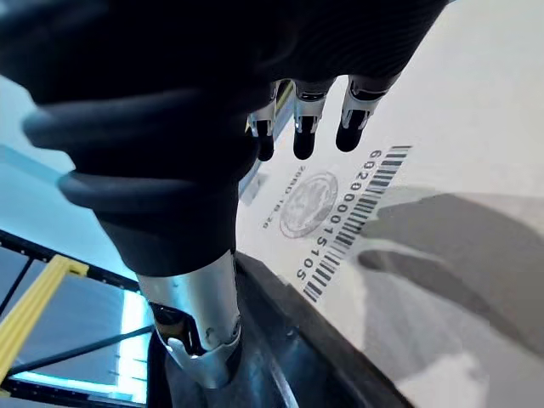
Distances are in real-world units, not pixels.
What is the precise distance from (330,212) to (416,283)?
8.3cm

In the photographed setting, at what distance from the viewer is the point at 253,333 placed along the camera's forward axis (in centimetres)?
15.3

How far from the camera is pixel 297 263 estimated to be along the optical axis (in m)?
0.186

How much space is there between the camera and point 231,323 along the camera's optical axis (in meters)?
0.078

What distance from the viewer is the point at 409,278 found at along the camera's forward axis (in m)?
0.117

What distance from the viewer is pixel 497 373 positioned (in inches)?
3.13

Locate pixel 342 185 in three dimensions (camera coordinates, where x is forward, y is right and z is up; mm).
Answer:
(192, 57, 21)

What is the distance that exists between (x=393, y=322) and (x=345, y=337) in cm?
2.5

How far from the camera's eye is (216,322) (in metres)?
0.074

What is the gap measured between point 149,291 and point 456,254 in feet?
0.381

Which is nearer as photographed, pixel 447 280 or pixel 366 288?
pixel 447 280

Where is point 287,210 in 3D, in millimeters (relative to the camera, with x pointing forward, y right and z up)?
(236, 20, 4)

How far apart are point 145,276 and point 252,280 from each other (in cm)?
13.7

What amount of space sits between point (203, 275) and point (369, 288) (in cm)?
9.6

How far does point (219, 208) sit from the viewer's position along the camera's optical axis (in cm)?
5.9

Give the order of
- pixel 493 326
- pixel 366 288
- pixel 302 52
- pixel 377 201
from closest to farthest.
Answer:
pixel 302 52, pixel 493 326, pixel 366 288, pixel 377 201

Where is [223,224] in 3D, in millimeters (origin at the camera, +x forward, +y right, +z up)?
(63, -10, -3)

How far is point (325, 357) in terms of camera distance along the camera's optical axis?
109mm

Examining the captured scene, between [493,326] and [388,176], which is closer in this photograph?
[493,326]

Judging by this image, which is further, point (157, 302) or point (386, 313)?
point (386, 313)

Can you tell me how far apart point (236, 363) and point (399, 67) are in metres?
0.107

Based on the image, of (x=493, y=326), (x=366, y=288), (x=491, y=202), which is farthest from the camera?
(x=366, y=288)

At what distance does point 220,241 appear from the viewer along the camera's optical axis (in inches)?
2.52
